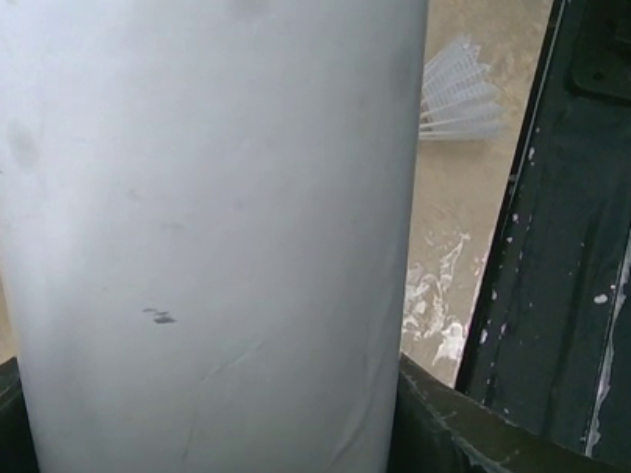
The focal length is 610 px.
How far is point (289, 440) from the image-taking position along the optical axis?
7.9cm

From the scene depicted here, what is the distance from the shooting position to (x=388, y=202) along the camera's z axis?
79 mm

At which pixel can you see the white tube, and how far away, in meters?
[200,175], 0.065 meters

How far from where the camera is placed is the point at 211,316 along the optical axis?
0.070 meters

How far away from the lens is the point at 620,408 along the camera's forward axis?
0.316 m

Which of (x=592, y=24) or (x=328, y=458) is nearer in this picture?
(x=328, y=458)

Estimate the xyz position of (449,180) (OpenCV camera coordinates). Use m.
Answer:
(0.077, -0.033, 0.367)

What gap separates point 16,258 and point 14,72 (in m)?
0.024

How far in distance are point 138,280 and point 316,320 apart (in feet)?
0.073

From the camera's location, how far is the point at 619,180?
36.0 cm

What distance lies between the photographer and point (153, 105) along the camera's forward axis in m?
0.062

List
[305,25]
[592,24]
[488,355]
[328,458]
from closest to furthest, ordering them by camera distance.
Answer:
[305,25] → [328,458] → [488,355] → [592,24]

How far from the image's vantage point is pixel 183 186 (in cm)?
6.5

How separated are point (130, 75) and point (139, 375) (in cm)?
3.5

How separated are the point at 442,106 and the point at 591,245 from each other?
0.112 metres

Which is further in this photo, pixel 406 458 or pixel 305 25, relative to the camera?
pixel 406 458

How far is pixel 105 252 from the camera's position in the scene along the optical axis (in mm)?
67

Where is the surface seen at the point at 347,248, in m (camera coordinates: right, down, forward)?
(0.004, 0.002, 0.075)
